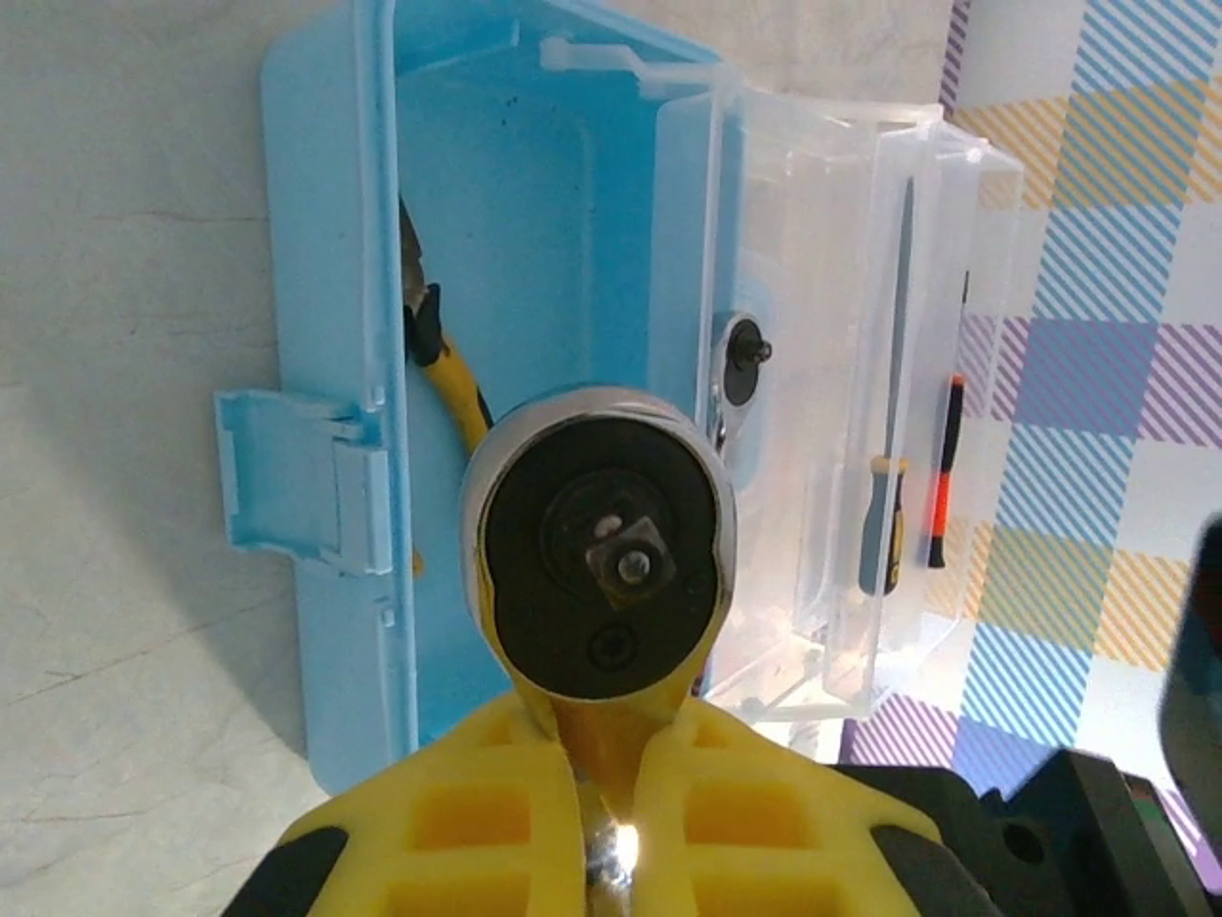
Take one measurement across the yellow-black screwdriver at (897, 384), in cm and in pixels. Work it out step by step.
Physical span ≈ 14.3 cm
Edges: (877, 594), (912, 240)
Apparent span = sqrt((912 - 877)^2 + (594 - 240)^2) = 356 px
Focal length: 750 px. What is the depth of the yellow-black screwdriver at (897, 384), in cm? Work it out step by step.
Depth = focal length * physical span / apparent span = 750 * 14.3 / 356 = 30.1 cm
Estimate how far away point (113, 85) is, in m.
0.188
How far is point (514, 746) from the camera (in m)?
0.077
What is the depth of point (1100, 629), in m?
0.591
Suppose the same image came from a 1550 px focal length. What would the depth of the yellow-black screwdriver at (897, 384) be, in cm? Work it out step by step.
Depth = focal length * physical span / apparent span = 1550 * 14.3 / 356 = 62.3 cm
